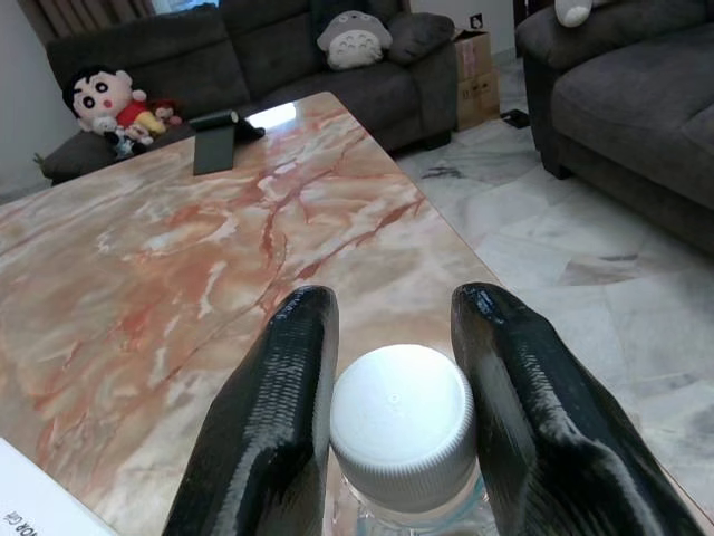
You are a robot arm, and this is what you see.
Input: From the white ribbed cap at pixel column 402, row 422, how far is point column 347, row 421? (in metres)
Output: 0.010 meters
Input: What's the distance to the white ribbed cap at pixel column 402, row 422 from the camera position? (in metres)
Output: 0.078 meters
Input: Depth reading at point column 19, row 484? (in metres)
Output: 0.266 meters
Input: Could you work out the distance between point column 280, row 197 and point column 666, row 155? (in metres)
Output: 1.022 meters
